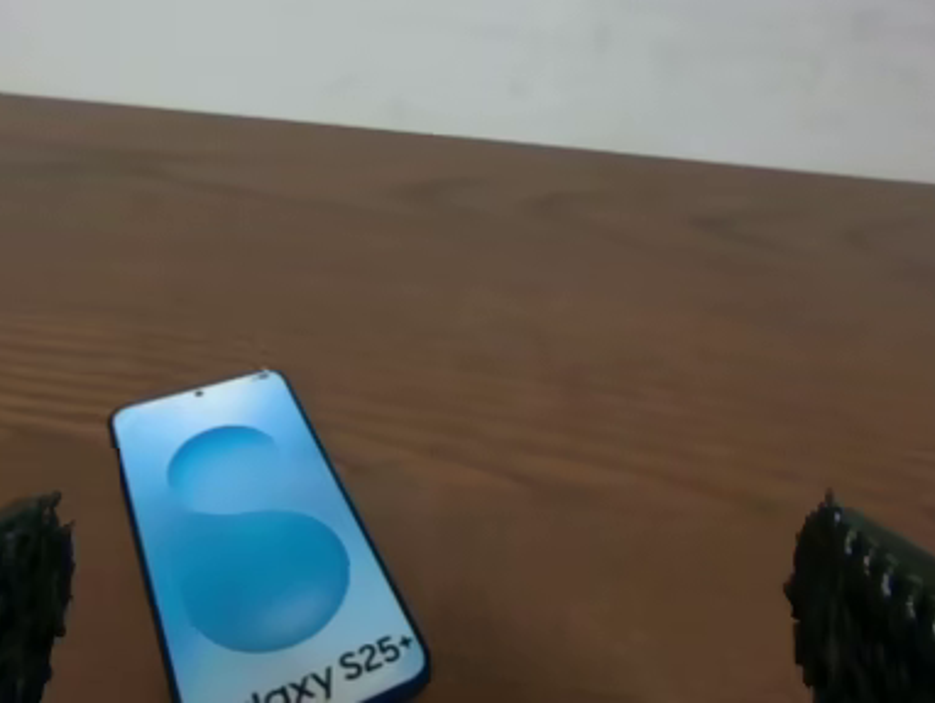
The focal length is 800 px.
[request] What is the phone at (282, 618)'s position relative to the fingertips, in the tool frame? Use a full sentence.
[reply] The end effector reaches the phone with its fingertips after moving 4.9 centimetres to the left, 14.1 centimetres down and 10.7 centimetres forward.
